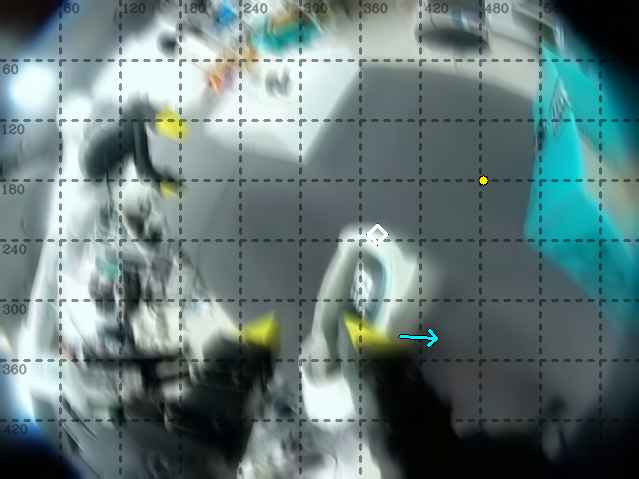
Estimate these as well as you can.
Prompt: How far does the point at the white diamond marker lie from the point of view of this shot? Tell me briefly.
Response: Looks like 19.4 cm.

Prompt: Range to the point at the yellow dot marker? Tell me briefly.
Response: Roughly 21.9 cm from the viewpoint.

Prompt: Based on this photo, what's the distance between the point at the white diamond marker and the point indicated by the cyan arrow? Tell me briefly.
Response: About 17.0 cm, straight-line.

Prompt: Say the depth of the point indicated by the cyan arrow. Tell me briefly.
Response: About 22.0 cm.

